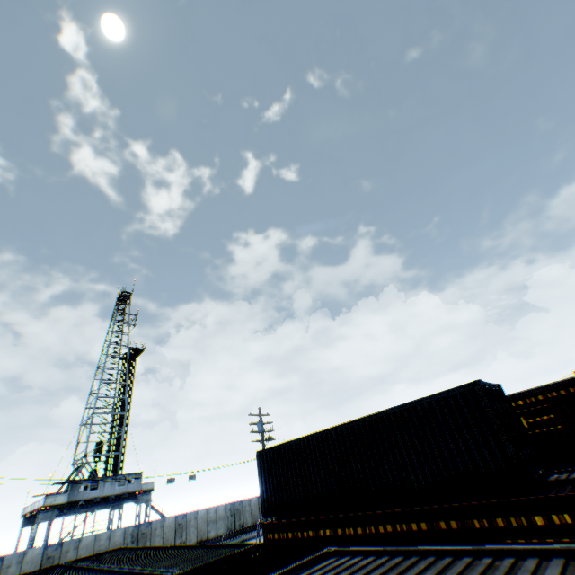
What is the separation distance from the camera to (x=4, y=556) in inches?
870

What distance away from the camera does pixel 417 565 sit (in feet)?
15.0

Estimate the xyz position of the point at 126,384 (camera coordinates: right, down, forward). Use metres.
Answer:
(-23.47, 14.19, 41.84)

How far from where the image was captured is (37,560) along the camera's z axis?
23062 mm

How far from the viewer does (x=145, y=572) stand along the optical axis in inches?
305

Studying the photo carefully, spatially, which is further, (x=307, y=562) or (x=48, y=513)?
(x=48, y=513)

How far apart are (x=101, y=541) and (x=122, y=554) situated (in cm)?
1959

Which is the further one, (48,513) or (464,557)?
(48,513)

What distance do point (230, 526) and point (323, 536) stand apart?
100 feet

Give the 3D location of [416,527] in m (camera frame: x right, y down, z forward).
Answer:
(3.89, 7.24, 8.66)

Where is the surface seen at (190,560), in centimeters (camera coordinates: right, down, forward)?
(-293, 820, 864)

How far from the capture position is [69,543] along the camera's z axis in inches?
971

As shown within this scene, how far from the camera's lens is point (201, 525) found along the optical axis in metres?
31.8

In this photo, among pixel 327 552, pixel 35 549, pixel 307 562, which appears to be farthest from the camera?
pixel 35 549

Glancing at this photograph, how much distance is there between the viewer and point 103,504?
3362 centimetres

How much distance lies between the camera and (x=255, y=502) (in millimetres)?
36938

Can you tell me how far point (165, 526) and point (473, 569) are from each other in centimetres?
3619

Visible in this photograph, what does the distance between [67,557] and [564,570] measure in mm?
35746

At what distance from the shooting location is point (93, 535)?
2584 cm

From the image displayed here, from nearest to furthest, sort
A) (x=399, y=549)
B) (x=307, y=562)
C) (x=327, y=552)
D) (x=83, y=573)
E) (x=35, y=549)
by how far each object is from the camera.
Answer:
(x=399, y=549), (x=307, y=562), (x=327, y=552), (x=83, y=573), (x=35, y=549)

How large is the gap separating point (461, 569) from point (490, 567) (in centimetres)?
38

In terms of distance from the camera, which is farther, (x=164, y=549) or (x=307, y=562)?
(x=164, y=549)

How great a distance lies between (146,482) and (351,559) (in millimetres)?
38429
